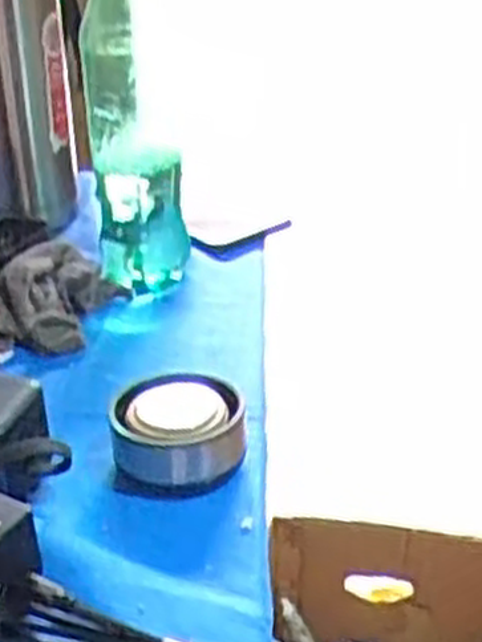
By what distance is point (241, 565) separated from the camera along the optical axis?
0.464 meters

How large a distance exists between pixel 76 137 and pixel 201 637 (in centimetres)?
47.3

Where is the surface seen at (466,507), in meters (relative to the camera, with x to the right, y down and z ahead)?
(0.434, 0.361, 2.058)

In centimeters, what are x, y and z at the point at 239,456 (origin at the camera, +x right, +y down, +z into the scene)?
(-0.1, 6.7, 51.6)

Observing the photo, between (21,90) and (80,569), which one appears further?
(21,90)

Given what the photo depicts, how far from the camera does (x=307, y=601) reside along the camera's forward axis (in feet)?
3.927

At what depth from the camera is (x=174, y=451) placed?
502 millimetres

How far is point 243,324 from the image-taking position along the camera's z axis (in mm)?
663

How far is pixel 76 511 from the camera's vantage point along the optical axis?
1.654 feet

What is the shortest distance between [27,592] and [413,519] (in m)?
1.848

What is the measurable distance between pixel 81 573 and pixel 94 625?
45 millimetres

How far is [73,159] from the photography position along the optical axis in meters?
0.803

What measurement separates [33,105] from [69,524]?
1.301 ft

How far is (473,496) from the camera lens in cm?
204.8

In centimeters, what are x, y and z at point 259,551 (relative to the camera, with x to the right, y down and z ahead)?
(0.9, 10.4, 47.4)

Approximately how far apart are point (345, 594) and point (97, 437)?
701 mm

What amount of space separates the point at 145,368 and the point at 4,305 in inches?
4.14

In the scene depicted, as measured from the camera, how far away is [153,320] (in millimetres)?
681

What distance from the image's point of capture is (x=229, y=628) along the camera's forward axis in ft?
1.406
